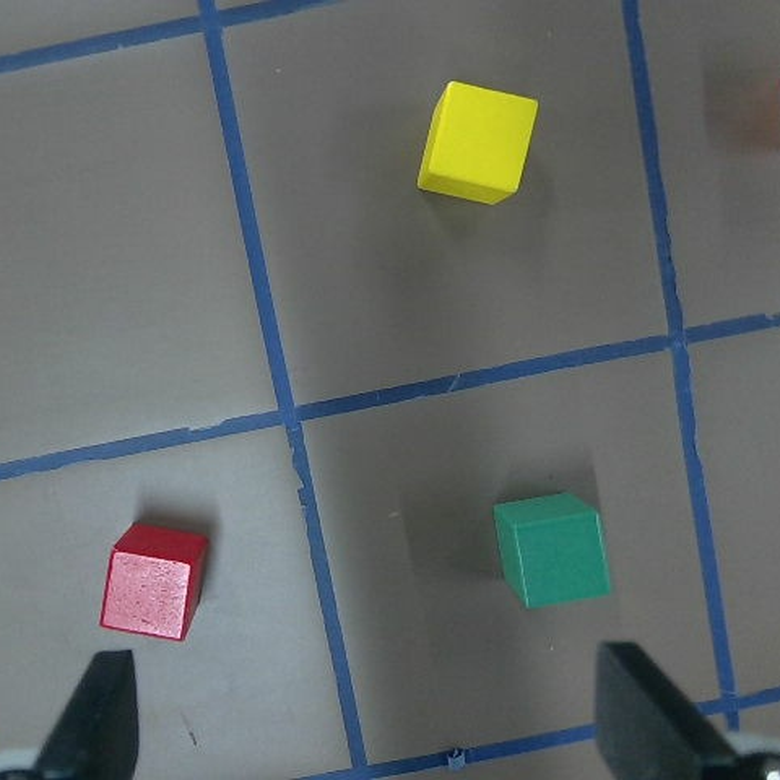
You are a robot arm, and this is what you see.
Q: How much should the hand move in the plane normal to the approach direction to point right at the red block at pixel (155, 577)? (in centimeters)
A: left: 9.6 cm, down: 7.5 cm
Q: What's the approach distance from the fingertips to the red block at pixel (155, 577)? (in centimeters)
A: approx. 25.3 cm
